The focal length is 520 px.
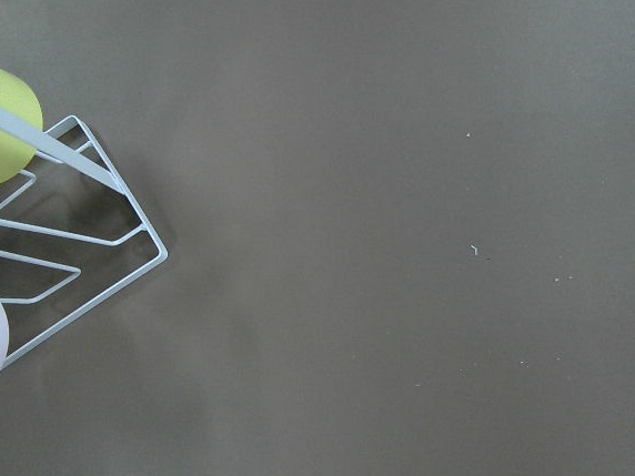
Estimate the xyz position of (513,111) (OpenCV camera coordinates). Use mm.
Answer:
(148, -96, 391)

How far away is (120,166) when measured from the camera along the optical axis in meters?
0.400

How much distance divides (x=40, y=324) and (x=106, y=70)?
0.204 metres

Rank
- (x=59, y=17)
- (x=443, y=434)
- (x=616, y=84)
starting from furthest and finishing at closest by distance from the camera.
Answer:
(x=59, y=17) > (x=616, y=84) > (x=443, y=434)

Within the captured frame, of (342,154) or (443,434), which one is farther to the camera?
(342,154)

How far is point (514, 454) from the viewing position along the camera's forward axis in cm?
35.7

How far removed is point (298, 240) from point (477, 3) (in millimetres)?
233

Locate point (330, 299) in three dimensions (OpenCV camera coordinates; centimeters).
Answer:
(0.9, 4.5, 37.8)

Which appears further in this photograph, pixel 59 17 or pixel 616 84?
pixel 59 17

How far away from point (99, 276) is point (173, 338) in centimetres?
7.4

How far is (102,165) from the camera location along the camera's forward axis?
39.8 cm

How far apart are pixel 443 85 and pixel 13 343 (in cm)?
37.8

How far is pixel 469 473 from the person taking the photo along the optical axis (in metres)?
0.357

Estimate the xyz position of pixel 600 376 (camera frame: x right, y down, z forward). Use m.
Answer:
(0.198, 0.097, 0.361)

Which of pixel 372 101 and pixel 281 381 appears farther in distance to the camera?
pixel 372 101

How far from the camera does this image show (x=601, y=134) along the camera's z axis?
0.385 metres

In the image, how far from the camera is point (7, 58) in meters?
0.418

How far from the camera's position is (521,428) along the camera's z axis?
35.9cm

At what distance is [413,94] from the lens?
397 mm

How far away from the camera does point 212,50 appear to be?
1.345ft

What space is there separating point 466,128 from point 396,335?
0.539 feet

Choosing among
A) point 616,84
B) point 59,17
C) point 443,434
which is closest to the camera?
point 443,434

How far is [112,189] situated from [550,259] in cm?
33.0
